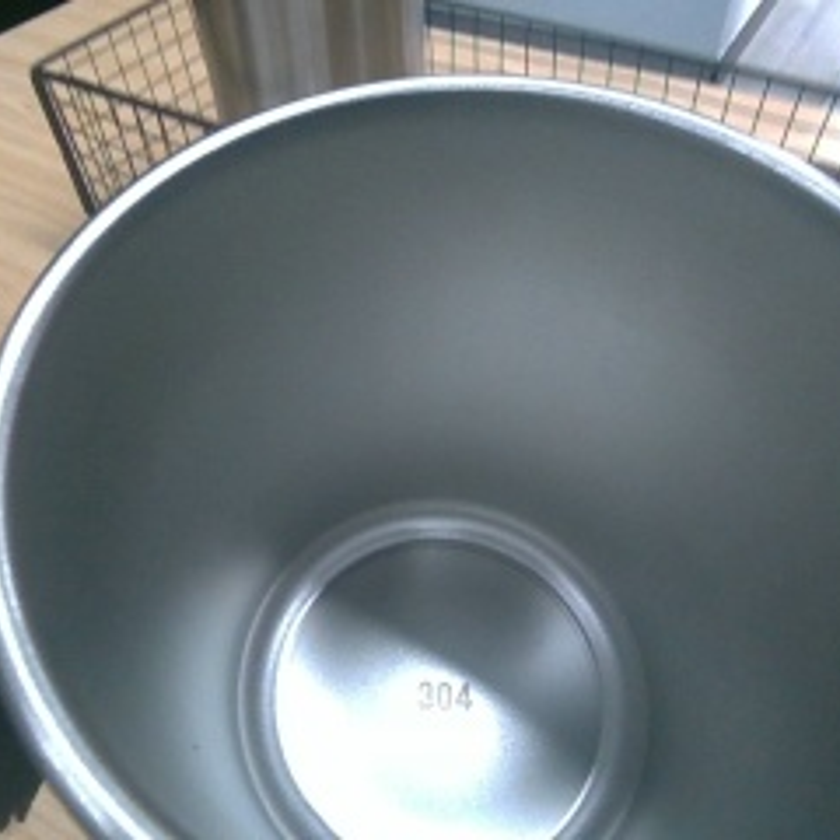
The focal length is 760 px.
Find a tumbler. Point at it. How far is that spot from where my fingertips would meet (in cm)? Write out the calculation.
Where the fingertips would meet: pixel (461, 463), depth ≈ 11.2 cm
Tumbler: pixel (309, 43), depth ≈ 26.1 cm
Forward = object depth − fingertip depth = 26.1 − 11.2 = 14.9 cm
Right of the fingertips ≈ -4.0 cm
Down from the fingertips ≈ -13.6 cm
Distance = √(forward² + right² + down²) = √(14.9² + (-4.0)² + (-13.6)²) = 20.6 cm
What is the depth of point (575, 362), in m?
0.103
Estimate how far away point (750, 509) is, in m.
0.094
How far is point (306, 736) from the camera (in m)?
0.109
